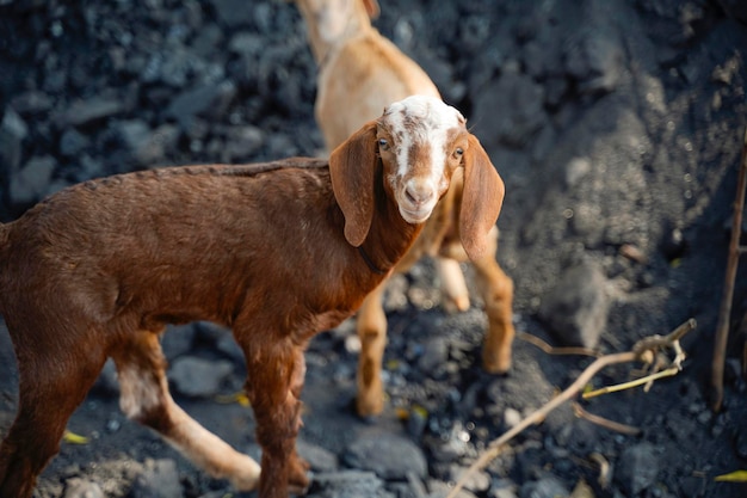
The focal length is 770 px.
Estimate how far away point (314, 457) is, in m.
4.527
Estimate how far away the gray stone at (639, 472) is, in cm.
436.3
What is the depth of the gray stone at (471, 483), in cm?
450.4
